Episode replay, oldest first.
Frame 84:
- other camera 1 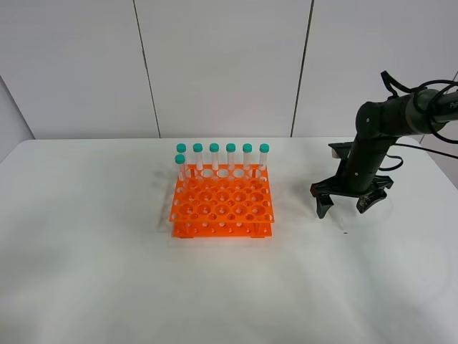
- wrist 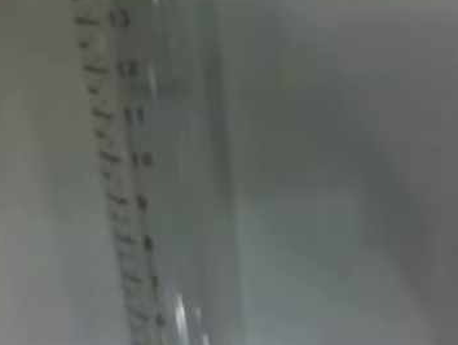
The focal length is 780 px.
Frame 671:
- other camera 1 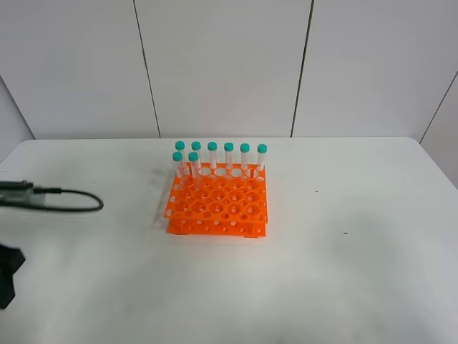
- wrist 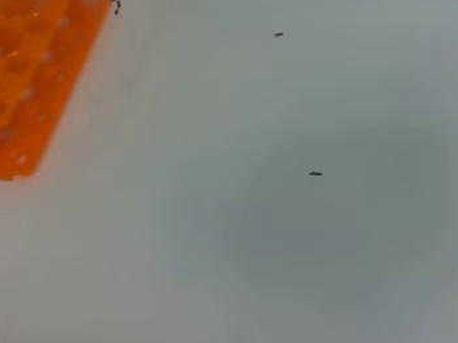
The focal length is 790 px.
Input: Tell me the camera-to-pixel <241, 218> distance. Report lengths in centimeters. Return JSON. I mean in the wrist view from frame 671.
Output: {"estimate_cm": 45.7}
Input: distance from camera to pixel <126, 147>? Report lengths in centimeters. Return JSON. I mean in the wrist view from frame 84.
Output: {"estimate_cm": 12.9}
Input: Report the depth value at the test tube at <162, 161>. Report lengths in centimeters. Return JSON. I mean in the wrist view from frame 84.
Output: {"estimate_cm": 13.0}
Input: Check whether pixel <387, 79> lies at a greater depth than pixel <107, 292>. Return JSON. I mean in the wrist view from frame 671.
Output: {"estimate": true}
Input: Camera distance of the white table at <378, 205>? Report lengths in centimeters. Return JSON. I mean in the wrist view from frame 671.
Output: {"estimate_cm": 45.0}
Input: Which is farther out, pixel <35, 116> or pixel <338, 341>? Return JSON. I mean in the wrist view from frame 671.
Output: {"estimate": "pixel <35, 116>"}
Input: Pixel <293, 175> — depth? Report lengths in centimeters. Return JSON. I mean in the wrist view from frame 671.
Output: {"estimate_cm": 47.1}
